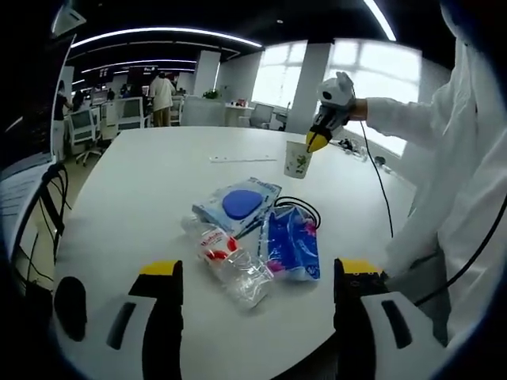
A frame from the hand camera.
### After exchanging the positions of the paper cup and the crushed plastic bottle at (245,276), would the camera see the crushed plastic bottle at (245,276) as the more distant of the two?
yes

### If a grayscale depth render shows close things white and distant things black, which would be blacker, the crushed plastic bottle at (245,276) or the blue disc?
the blue disc

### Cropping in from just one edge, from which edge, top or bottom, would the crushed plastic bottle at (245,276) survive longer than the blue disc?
top

